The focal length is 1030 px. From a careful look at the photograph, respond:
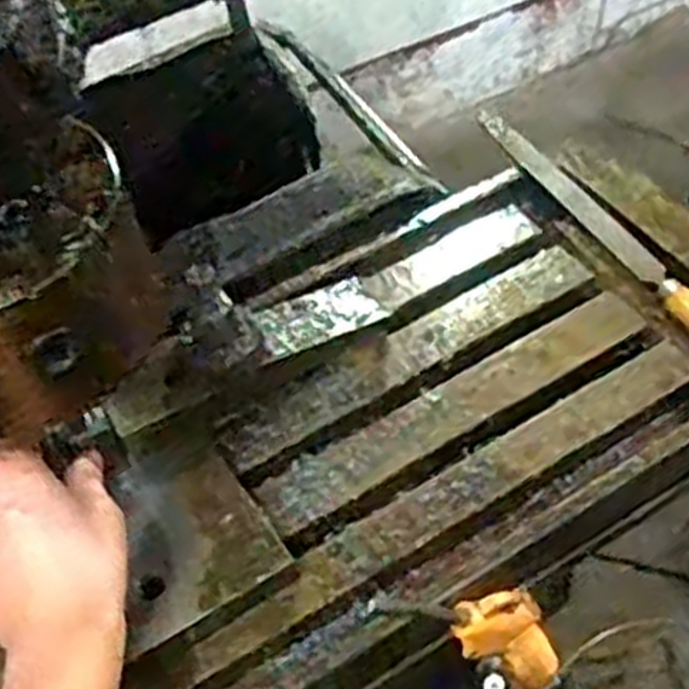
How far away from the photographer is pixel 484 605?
505mm

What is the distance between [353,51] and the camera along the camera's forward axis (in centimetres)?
197.5

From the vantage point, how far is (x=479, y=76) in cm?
210.8

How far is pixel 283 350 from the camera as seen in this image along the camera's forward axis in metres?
0.56

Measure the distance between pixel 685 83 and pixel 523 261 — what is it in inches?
71.77

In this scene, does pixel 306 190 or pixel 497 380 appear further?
pixel 306 190

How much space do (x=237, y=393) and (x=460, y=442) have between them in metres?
0.13

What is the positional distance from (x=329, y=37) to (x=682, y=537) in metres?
1.11

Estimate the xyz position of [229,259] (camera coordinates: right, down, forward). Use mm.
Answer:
(-71, -53, 659)

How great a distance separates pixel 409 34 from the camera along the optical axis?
2.00 m

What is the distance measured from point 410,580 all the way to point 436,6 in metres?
1.66

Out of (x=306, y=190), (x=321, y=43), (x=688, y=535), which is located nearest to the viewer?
(x=306, y=190)

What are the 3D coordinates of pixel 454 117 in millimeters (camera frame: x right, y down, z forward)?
(231, -465, 2136)

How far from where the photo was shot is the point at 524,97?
85.98 inches

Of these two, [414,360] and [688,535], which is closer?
[414,360]

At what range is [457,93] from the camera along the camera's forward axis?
2109mm

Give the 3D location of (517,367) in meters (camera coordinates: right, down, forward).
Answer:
(0.101, 0.014, 0.589)

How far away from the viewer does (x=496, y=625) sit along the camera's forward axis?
514mm

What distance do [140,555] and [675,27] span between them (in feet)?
6.83

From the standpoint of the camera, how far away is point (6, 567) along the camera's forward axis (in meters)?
0.44

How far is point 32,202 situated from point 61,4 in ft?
0.26

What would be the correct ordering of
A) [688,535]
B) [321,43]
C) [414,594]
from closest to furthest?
[414,594], [688,535], [321,43]

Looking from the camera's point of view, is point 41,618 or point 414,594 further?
point 414,594
